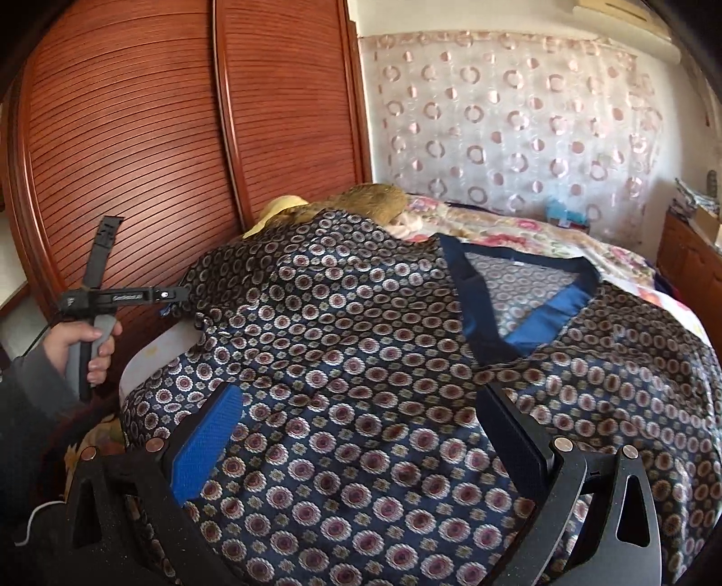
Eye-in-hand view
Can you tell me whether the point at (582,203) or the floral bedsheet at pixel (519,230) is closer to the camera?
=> The floral bedsheet at pixel (519,230)
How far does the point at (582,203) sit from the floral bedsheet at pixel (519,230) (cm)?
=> Approx. 94.4 centimetres
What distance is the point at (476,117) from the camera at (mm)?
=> Approx. 1539 millimetres
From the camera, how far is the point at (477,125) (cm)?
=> Approx. 157.3 centimetres
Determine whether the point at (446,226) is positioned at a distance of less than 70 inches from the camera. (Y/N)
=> Y
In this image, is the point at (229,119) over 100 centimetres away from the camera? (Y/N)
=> N
